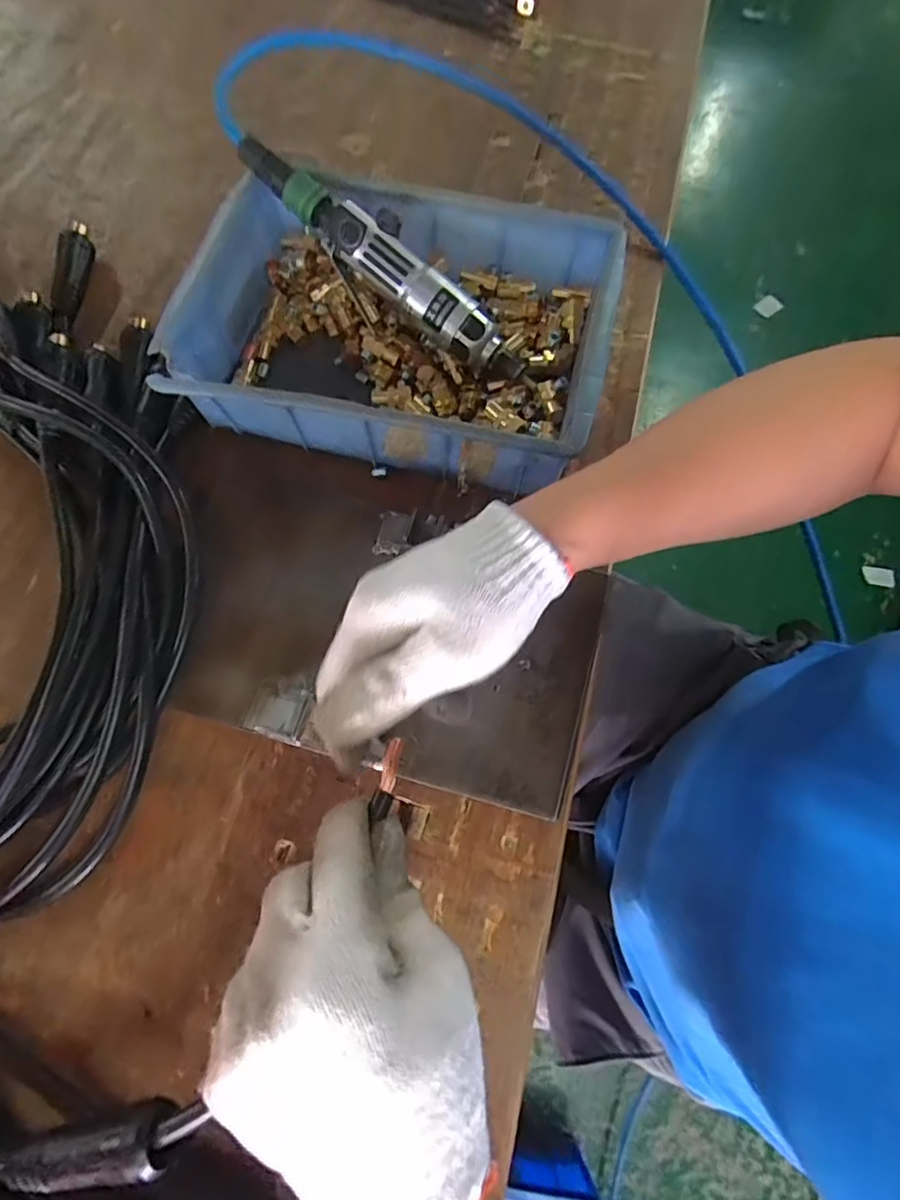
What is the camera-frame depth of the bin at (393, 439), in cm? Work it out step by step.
Opposite edges: (172, 291), (605, 385)
Actual span across the line of sight ≈ 33.3 cm
Span in the image = √((605 - 172)² + (385 - 291)²) = 443 px
Focal length ≈ 570 px
Depth = focal length × actual span / span in the image = 570 × 33.3 / 443 = 42.8 cm
